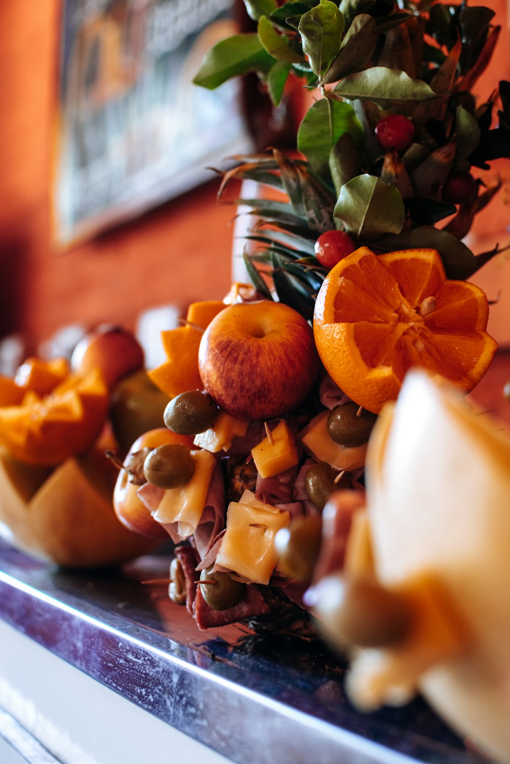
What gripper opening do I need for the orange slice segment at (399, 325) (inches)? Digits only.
3.2
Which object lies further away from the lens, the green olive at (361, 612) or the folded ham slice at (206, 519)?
folded ham slice
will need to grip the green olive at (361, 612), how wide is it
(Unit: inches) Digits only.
0.8
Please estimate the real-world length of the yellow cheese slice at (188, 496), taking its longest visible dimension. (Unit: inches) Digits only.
1.4
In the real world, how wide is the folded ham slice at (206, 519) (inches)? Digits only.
1.6
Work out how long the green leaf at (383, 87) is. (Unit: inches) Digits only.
1.8
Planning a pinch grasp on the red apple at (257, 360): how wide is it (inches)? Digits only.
2.2
